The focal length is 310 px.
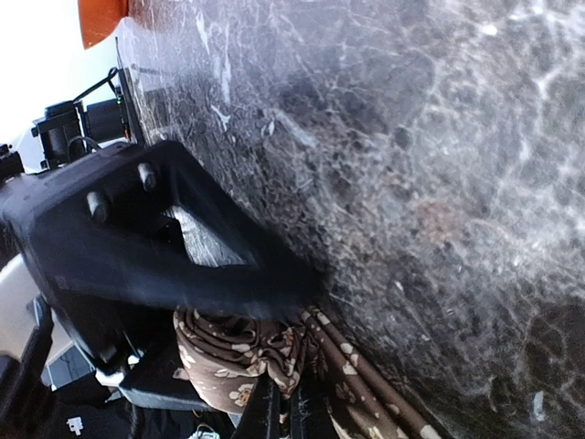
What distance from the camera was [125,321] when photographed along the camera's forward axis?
0.385ft

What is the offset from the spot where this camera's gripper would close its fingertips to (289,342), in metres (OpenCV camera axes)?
(0.001, -0.015, -0.003)

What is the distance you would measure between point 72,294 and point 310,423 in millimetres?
87

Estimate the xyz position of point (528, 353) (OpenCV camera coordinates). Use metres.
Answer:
(0.037, 0.020, 0.034)

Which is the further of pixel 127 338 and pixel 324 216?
pixel 127 338

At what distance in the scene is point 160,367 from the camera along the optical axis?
113mm

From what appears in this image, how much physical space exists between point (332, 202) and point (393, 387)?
4.8 cm

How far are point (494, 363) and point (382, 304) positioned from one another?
27 mm

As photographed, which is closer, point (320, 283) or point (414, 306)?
point (414, 306)

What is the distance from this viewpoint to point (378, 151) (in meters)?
0.052

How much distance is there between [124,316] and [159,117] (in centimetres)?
16.3

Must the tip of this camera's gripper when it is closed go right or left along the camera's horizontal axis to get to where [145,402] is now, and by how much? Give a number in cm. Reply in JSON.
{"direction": "left", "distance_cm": 5.8}

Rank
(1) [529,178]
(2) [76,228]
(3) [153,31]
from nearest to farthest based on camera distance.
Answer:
(1) [529,178]
(2) [76,228]
(3) [153,31]

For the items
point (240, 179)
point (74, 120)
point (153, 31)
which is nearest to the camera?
point (240, 179)

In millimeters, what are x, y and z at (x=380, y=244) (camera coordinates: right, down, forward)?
(19, 5, 58)

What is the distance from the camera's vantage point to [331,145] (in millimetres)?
62

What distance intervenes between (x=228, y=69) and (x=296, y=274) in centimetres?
6.8

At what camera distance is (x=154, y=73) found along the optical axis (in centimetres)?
20.0

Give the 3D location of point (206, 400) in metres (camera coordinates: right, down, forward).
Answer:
(-0.028, 0.064, 0.097)

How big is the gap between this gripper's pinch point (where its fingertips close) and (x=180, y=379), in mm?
45

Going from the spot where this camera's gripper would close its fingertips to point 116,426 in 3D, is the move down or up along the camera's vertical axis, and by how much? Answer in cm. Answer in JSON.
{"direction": "down", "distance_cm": 56.9}

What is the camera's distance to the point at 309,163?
71 mm

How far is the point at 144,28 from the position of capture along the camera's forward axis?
19.9 cm

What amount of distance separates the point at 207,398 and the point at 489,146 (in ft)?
0.357

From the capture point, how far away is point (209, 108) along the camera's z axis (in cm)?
11.8

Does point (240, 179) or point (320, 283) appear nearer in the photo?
point (320, 283)

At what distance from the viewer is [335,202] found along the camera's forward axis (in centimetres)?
6.7
